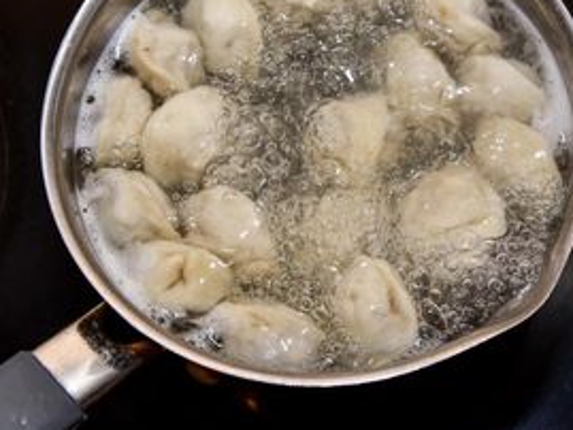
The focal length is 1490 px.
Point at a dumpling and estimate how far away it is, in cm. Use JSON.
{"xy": [267, 335], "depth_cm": 52.4}
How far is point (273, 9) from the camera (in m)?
0.591
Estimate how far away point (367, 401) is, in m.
0.554
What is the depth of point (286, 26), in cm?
59.1
